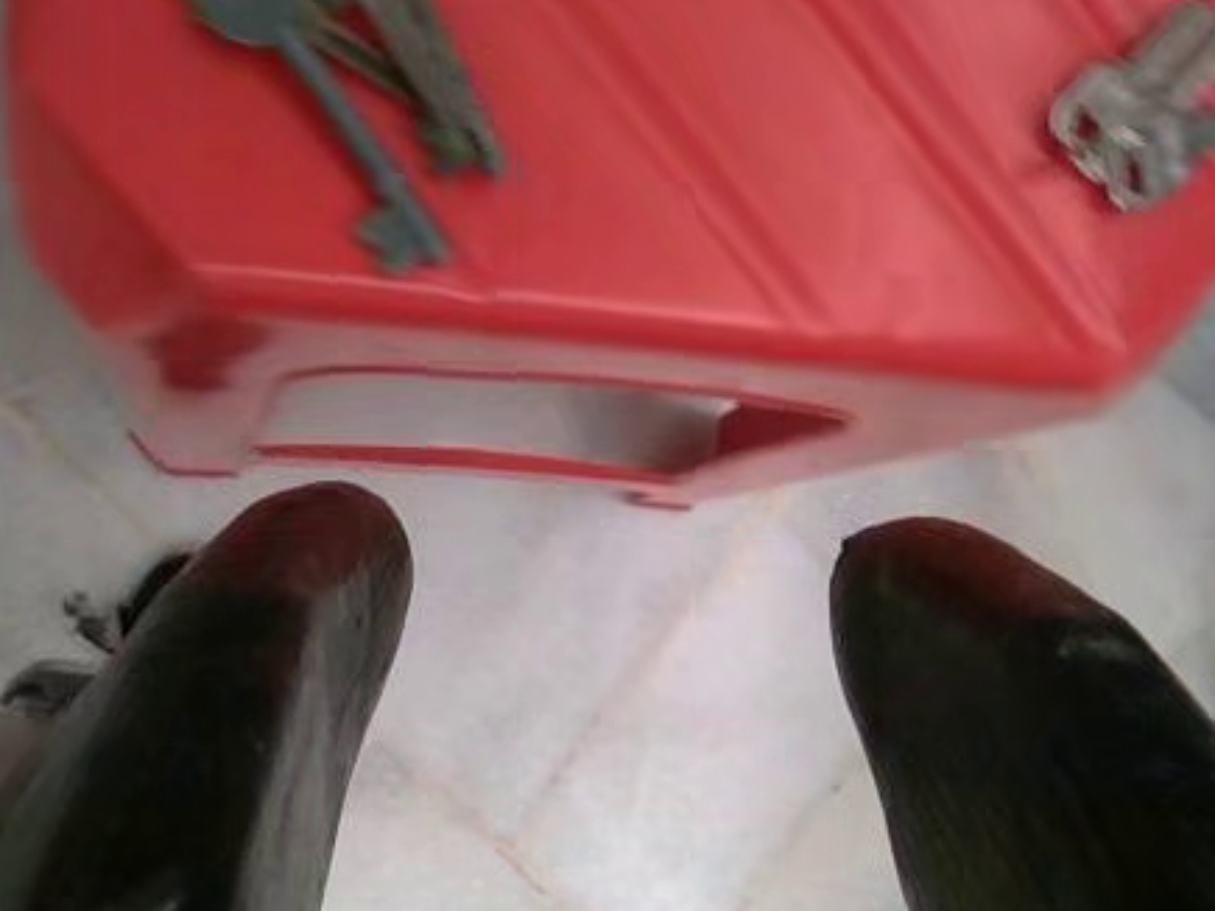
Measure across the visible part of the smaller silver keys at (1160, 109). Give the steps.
Actual span ≈ 2.9 cm
Edges: (1125, 56), (1199, 167)
Apparent span = √((1199 − 1125)² + (167 − 56)²) = 133 px
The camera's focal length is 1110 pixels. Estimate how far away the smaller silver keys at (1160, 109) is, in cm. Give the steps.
Depth = focal length × actual span ÷ apparent span = 1110 × 2.9 ÷ 133 = 24.2 cm
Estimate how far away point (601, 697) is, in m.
0.65
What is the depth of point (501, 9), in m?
0.20
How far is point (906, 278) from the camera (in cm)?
22.4
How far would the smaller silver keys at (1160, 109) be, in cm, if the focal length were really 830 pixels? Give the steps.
Depth = focal length × actual span ÷ apparent span = 830 × 2.9 ÷ 133 = 18.1 cm
